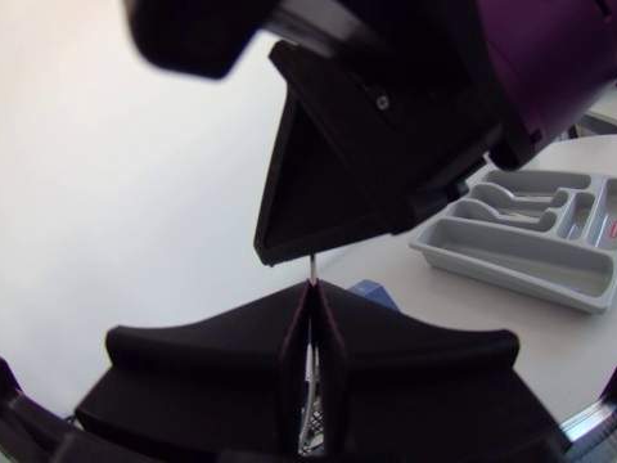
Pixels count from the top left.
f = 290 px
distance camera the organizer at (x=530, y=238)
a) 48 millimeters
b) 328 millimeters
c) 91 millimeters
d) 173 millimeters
b)
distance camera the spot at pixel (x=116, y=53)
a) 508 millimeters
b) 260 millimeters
a)
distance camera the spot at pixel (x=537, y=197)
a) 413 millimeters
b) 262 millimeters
a)
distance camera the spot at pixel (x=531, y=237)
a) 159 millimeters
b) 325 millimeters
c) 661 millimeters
b)
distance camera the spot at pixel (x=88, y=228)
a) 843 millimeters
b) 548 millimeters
b)
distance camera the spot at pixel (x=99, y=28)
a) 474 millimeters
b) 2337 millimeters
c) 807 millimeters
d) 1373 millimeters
a)
